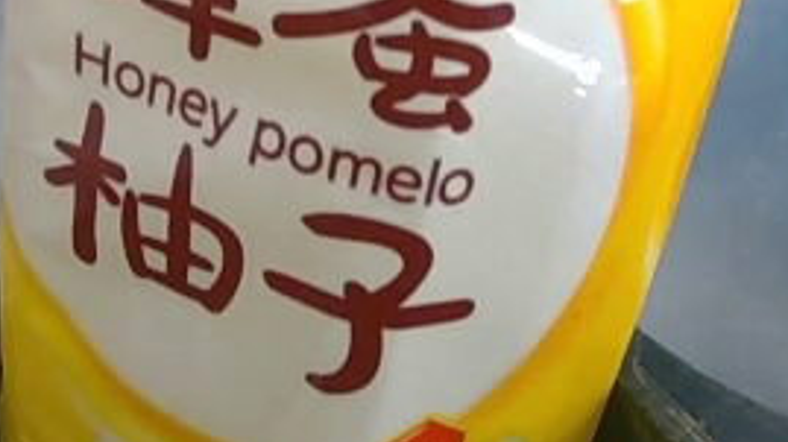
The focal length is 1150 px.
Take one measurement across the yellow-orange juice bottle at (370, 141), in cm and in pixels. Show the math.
Real size ≈ 5.2 cm
Endpoints: (6, 94), (680, 181)
Apparent size = √((680 - 6)² + (181 - 94)²) = 680 px
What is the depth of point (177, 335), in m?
0.089
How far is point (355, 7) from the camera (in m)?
0.075
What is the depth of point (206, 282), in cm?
8.5
